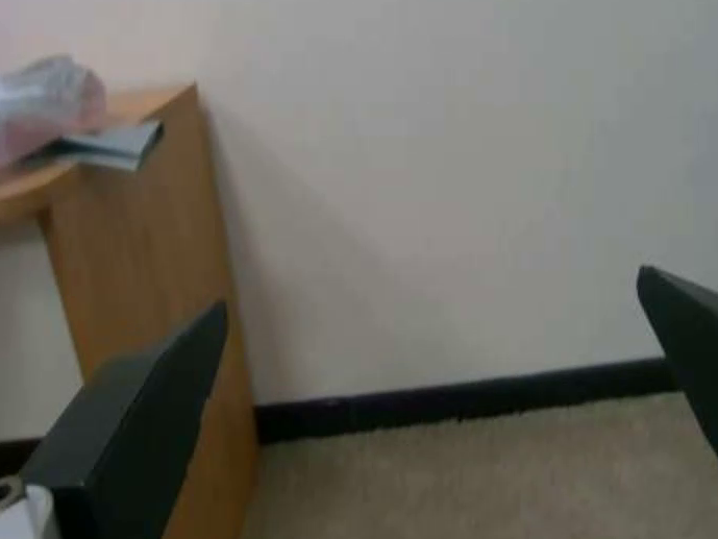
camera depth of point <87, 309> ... 16.5 inches
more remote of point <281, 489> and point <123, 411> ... point <281, 489>
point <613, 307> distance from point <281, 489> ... 21.4 inches
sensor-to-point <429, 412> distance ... 32.3 inches
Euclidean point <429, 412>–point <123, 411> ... 30.1 inches
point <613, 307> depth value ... 29.6 inches
